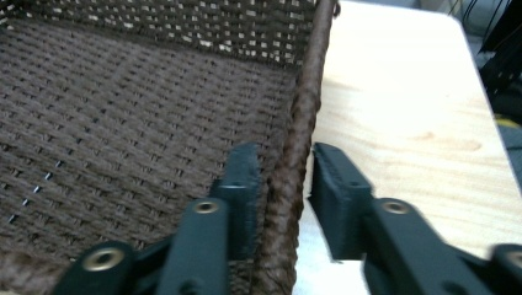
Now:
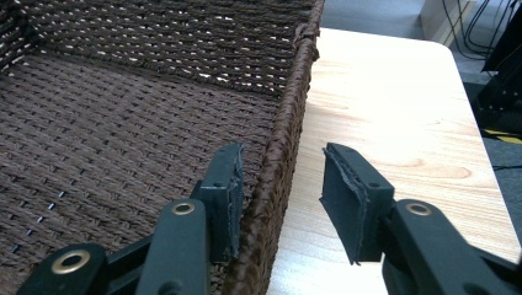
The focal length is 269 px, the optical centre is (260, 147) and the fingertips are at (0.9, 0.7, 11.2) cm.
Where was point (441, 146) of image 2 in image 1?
[451, 120]
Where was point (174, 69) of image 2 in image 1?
[173, 37]
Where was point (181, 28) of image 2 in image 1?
out of view
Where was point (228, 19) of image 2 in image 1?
out of view
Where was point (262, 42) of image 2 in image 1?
[270, 5]
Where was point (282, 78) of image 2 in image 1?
[289, 45]
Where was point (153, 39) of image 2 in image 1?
[150, 2]
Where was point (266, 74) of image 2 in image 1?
[272, 42]
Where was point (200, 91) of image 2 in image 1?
[201, 60]
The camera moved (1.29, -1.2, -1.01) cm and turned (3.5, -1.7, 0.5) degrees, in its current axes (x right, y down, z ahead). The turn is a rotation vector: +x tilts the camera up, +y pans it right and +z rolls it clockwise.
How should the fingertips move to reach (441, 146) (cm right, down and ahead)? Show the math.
In image 1: (451, 120)
Lens distortion: small
Without the rotation = (451, 120) rotated by (-3.5, 1.7, -0.5) degrees = (462, 134)
Shift in x = 462 − 441 = 21 px
Pixels from centre = 462 − 260 = 202 px
Depth = (focal length × move right − pixels from centre × move ahead) / shift = (269 × 1.29 − 202 × (-1.01)) / 21 = (347.01 − (-204.02)) / 21 = 551.03 / 21 = 26.2 cm
Right of the camera ≈ 17.8 cm
Down from the camera ≈ 0.0 cm
From the fingertips = (right, down, depth) − fingertips = (17.8, 0.0, 26.2) − (0.9, 0.7, 11.2) = (16.9, -0.7, 15.0) cm
Would the fingertips close on that exact spot? no
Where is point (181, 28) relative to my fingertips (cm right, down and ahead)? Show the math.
In image 1: out of view, so can't triangulate
Depth by eye ≈ 27.1 cm
Right of the camera = (x − centre x) × depth / focal length = (181 − 260) × 27.1 / 269 = -8.0 cm
Down from the camera = (y − centre y) × depth / focal length = (28 − 147) × 27.1 / 269 = -12.0 cm
From the fingertips = (right, down, depth) − fingertips = (-8.0, -12.0, 27.1) − (0.9, 0.7, 11.2) = (-8.9, -12.7, 15.9) cm
Would the fingertips close on that exact spot? no
